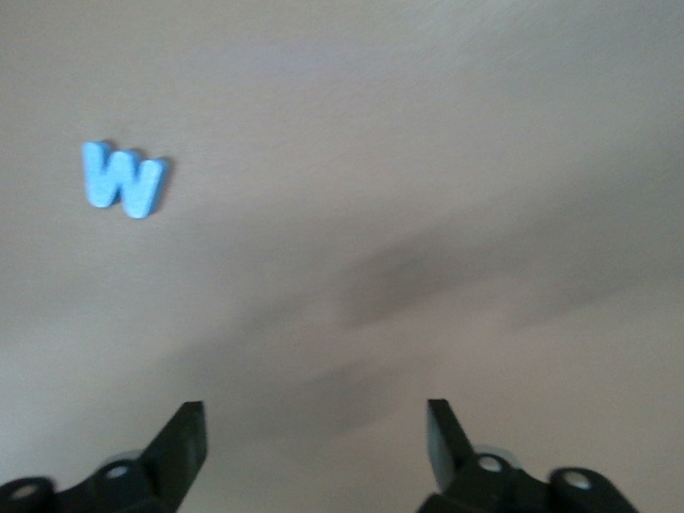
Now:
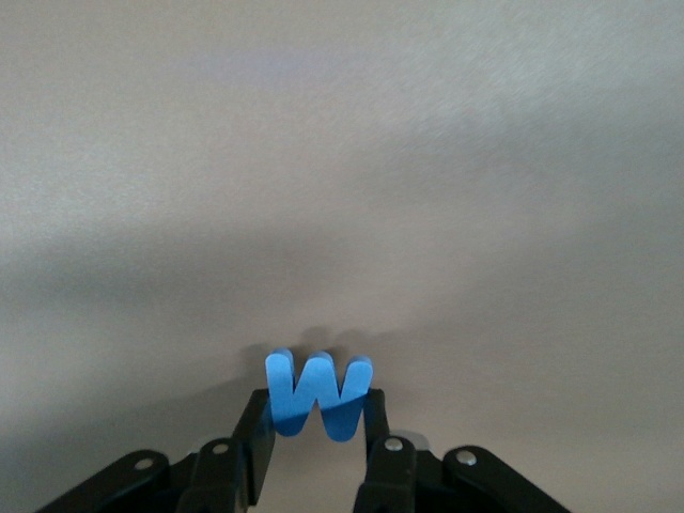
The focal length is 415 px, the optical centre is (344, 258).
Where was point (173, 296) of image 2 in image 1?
[49, 107]
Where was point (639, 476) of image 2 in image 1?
[515, 200]
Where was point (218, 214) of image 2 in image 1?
[56, 19]
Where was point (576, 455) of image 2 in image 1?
[445, 190]
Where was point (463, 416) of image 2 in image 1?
[322, 168]
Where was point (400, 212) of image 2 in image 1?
out of view
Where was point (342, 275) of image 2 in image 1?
[174, 51]
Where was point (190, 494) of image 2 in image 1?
on the gripper
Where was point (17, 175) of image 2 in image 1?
out of view
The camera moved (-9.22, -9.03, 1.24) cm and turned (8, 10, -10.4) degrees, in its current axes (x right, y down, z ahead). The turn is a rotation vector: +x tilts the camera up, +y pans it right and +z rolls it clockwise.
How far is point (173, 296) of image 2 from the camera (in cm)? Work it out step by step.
Same point in image 1: (49, 107)
Lens distortion: small
Without the rotation = (49, 107) rotated by (-8, -10, 10.4) degrees = (-23, 91)
Disparity in y = 91 - 296 = -205 px
Pixels from centre = 91 - 258 = -167 px
Depth = (focal length · move down - pixels from centre · move ahead) / disparity = (415 · (-9.03) - (-167) · 1.24) / (-205) = (-3747.45 - (-207.08)) / (-205) = -3540.37 / (-205) = 17.3 cm
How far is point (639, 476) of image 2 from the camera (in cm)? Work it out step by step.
Same point in image 1: (515, 200)
Lens distortion: small
Without the rotation = (515, 200) rotated by (-8, -10, 10.4) degrees = (437, 283)
Disparity in x = 437 - 639 = -202 px
Pixels from centre = 437 - 344 = 93 px
Depth = (focal length · move right - pixels from centre · move ahead) / disparity = (415 · (-9.22) - 93 · 1.24) / (-202) = (-3826.3 - 115.32) / (-202) = -3941.62 / (-202) = 19.5 cm
